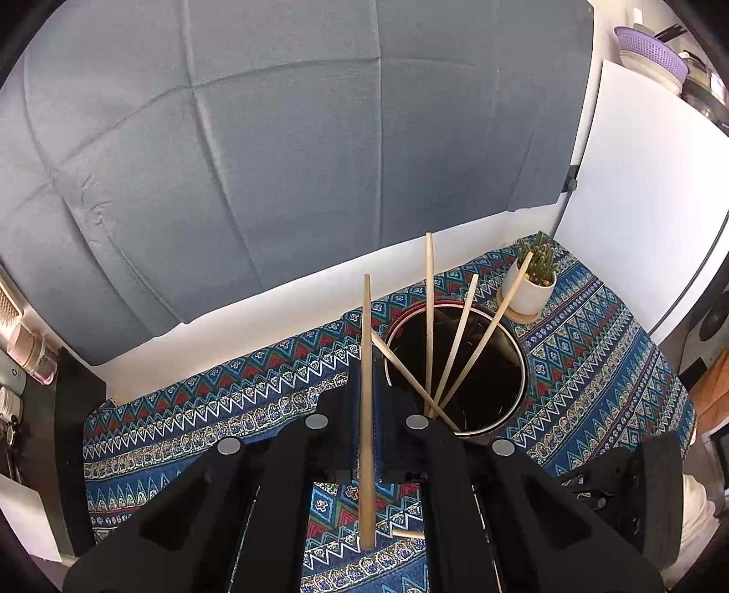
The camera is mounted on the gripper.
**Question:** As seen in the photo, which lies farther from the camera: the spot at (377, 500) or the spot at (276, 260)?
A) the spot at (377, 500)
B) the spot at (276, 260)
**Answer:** B

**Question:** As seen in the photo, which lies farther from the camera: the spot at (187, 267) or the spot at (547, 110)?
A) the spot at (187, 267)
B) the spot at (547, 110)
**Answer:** B

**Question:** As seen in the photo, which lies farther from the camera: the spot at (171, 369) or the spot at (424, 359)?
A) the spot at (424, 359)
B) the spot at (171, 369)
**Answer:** B

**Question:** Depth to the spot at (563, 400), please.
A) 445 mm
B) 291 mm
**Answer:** B

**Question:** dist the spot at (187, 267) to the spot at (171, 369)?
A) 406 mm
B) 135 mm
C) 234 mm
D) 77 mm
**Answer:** C

